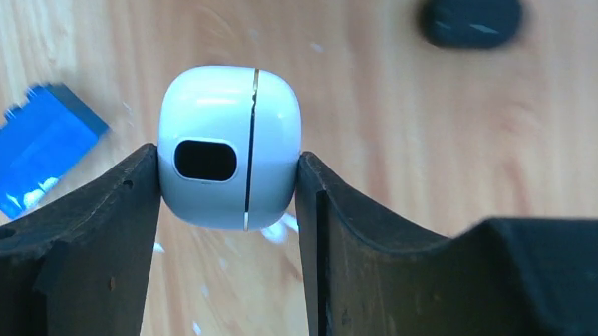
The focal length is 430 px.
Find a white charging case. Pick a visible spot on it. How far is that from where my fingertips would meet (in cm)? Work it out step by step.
Where the fingertips would meet: at (227, 157), depth ≈ 14.9 cm
White charging case: at (229, 127), depth ≈ 12.4 cm
Forward = object depth - fingertip depth = 12.4 - 14.9 = -2.5 cm
Right of the fingertips ≈ 0.2 cm
Down from the fingertips ≈ -1.2 cm
Distance = sqrt(forward^2 + right^2 + down^2) = sqrt((-2.5)^2 + 0.2^2 + (-1.2)^2) = 2.8 cm
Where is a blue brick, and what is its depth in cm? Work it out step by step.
Pixel: (33, 148)
Edges: (6, 122), (60, 176)
Size in the image = sqrt((60 - 6)^2 + (176 - 122)^2) = 76 px
Actual size ≈ 3.9 cm
Depth = focal length * actual size / size in the image = 430 * 3.9 / 76 = 22.1 cm
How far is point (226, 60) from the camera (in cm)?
25.8
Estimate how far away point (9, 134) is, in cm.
21.8
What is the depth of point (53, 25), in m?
0.245
